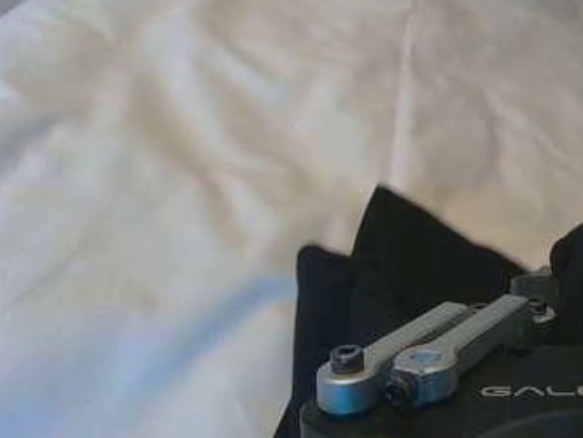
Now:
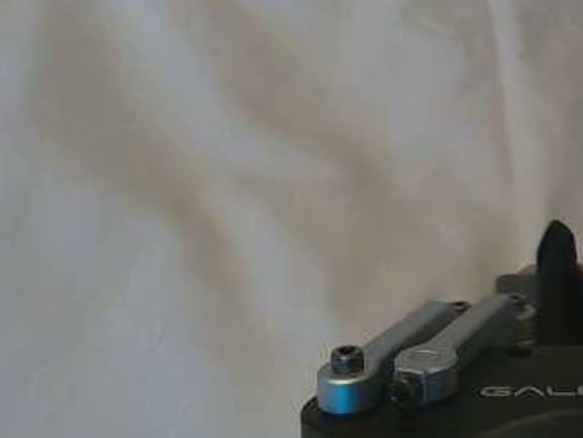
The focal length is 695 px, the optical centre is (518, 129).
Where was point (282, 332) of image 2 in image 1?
[245, 231]
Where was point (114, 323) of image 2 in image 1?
[167, 213]
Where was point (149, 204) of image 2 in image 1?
[184, 172]
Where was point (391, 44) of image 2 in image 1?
[328, 119]
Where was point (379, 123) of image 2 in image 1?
[312, 157]
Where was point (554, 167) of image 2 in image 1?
[413, 191]
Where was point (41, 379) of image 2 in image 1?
[135, 226]
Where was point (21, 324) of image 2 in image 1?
[126, 206]
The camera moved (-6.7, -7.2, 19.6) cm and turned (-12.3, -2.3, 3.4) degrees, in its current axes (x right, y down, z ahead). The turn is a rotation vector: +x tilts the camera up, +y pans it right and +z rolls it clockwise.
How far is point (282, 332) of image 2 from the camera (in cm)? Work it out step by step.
Match in image 1: (245, 231)
Lens distortion: small
Without the rotation = (245, 231) rotated by (12.3, 2.3, -3.4) degrees = (281, 95)
Shift in y = 95 - 332 = -237 px
Pixels from centre = 95 - 129 = -34 px
Depth = (focal length * move down - pixels from centre * move ahead) / shift = (695 * (-7.2) - (-34) * 19.6) / (-237) = (-5004 - (-666.4)) / (-237) = -4337.6 / (-237) = 18.3 cm
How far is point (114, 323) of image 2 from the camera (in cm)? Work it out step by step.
Match in image 1: (167, 213)
Lens distortion: small
Without the rotation = (167, 213) rotated by (12.3, 2.3, -3.4) degrees = (204, 82)
Shift in y = 82 - 323 = -241 px
Pixels from centre = 82 - 129 = -47 px
Depth = (focal length * move down - pixels from centre * move ahead) / shift = (695 * (-7.2) - (-47) * 19.6) / (-241) = (-5004 - (-921.2)) / (-241) = -4082.8 / (-241) = 16.9 cm
